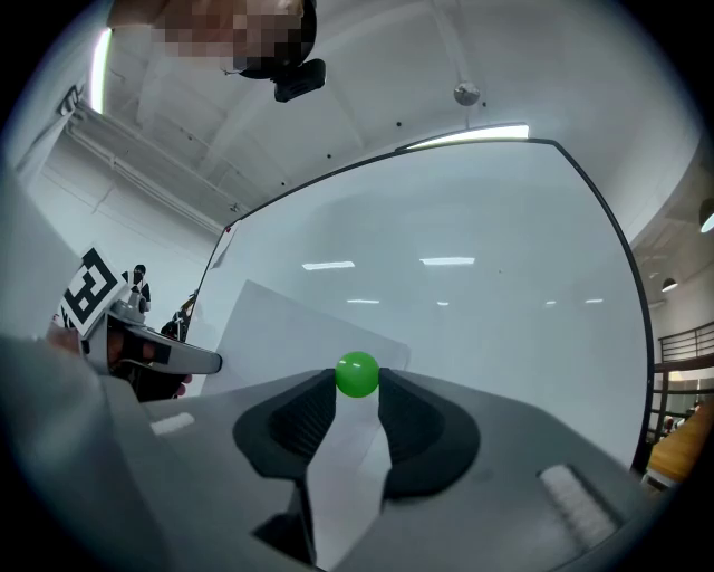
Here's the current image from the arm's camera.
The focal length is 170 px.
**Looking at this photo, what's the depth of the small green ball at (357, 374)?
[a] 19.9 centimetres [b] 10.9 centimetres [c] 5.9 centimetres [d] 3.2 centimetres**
[b] 10.9 centimetres

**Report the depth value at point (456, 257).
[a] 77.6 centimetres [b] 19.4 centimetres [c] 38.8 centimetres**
[b] 19.4 centimetres

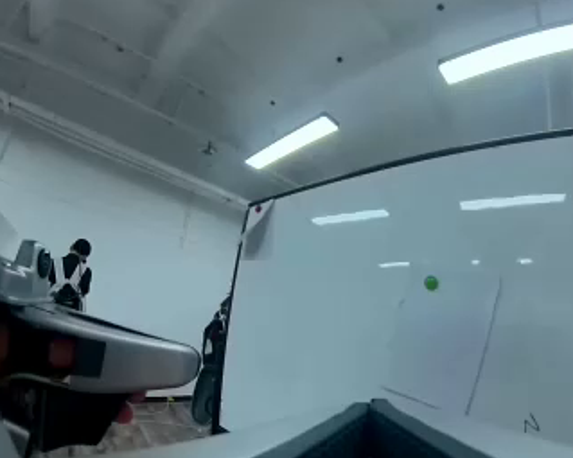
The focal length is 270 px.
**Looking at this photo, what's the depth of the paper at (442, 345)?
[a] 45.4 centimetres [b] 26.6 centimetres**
[a] 45.4 centimetres

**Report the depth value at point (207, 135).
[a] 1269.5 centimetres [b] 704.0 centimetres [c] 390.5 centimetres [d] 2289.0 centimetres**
[c] 390.5 centimetres

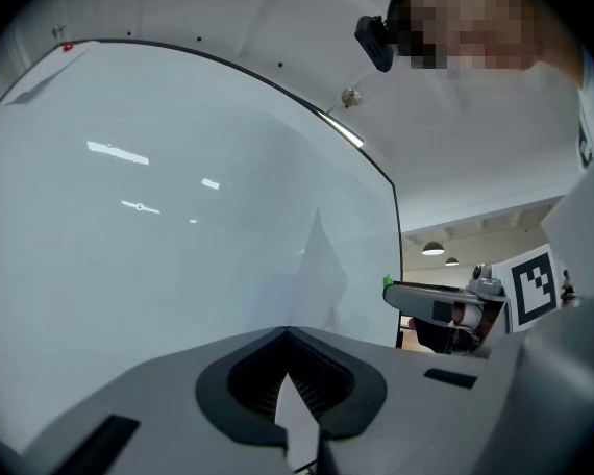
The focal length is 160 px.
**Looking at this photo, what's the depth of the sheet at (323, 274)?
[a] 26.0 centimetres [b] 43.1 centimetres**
[a] 26.0 centimetres

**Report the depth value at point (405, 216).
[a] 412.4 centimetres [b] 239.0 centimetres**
[b] 239.0 centimetres

